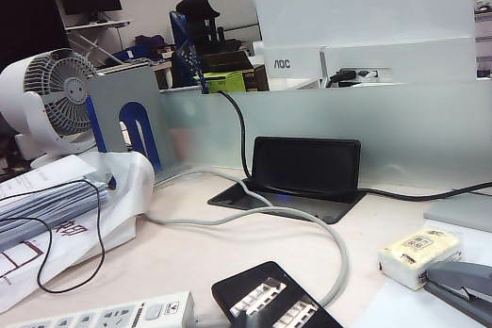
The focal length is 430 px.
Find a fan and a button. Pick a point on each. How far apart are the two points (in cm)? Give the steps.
Fan: pixel (42, 88), depth ≈ 95.2 cm
Button: pixel (153, 310), depth ≈ 43.3 cm
Offset in the image plane ≈ 50.7 cm
Depth offset = 95.2 - 43.3 = 51.9 cm
Straight-line distance = √(offset in the image plane² + depth offset²) = √(50.7² + 51.9²) = 72.6 cm
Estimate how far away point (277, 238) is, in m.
0.599
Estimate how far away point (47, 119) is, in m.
0.960
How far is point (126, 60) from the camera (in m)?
3.675
